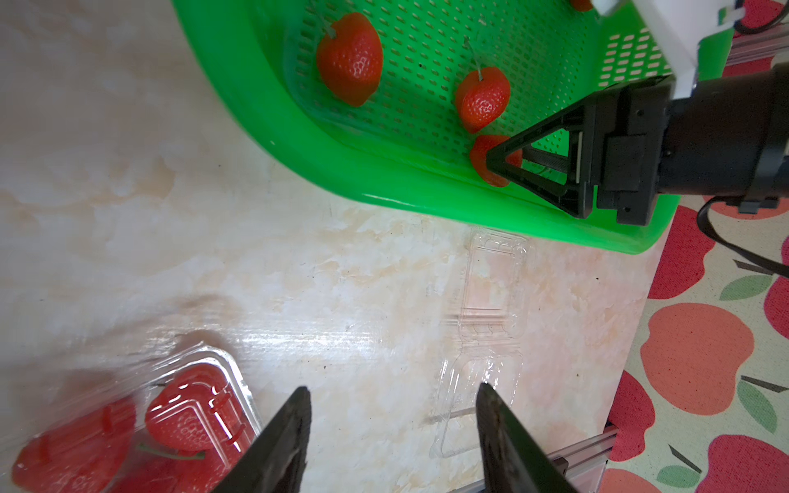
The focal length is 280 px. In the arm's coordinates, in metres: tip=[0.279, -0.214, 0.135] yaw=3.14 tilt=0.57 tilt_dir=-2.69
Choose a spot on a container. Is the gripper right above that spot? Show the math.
Container: at (160, 432)
Going straight down, the gripper lands at: (306, 282)
Gap right in the image: about -0.085 m
Gap up in the image: about -0.050 m
Image right, in the arm's axes = (cos(yaw), sin(yaw)) = (cos(3.14), sin(3.14)) = (-1.000, 0.002)
Image up, in the arm's axes = (-sin(yaw), cos(yaw)) = (-0.002, -1.000)
Move = gap right * image right + gap up * image up = -0.085 * (-1.000, 0.002) + (-0.050) * (-0.002, -1.000) = (0.085, 0.050) m
Target = tip + move = (0.279, -0.214) + (0.085, 0.050) = (0.364, -0.164) m
Distance to move = sqrt(0.085^2 + 0.050^2) = 0.099 m
Lined up (within 0.02 m)? 0.099 >= 0.02, so no
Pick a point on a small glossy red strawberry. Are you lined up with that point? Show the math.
Small glossy red strawberry: at (486, 139)
Going straight down, the gripper lands at: (306, 282)
Gap right in the image: about 0.149 m
Gap up in the image: about 0.096 m
Image right, in the arm's axes = (cos(yaw), sin(yaw)) = (cos(3.14), sin(3.14)) = (-1.000, 0.002)
Image up, in the arm's axes = (-sin(yaw), cos(yaw)) = (-0.002, -1.000)
Move = gap right * image right + gap up * image up = 0.149 * (-1.000, 0.002) + 0.096 * (-0.002, -1.000) = (-0.149, -0.096) m
Target = tip + move = (0.279, -0.214) + (-0.149, -0.096) = (0.130, -0.310) m
Distance to move = sqrt((-0.149)^2 + (-0.096)^2) = 0.177 m
Lined up (within 0.02 m)? 0.177 >= 0.02, so no
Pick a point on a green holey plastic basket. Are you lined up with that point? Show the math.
Green holey plastic basket: at (398, 137)
Going straight down, the gripper lands at: (306, 282)
Gap right in the image: about 0.074 m
Gap up in the image: about 0.095 m
Image right, in the arm's axes = (cos(yaw), sin(yaw)) = (cos(3.14), sin(3.14)) = (-1.000, 0.002)
Image up, in the arm's axes = (-sin(yaw), cos(yaw)) = (-0.002, -1.000)
Move = gap right * image right + gap up * image up = 0.074 * (-1.000, 0.002) + 0.095 * (-0.002, -1.000) = (-0.074, -0.095) m
Target = tip + move = (0.279, -0.214) + (-0.074, -0.095) = (0.205, -0.309) m
Distance to move = sqrt((-0.074)^2 + (-0.095)^2) = 0.120 m
Lined up (within 0.02 m)? 0.120 >= 0.02, so no
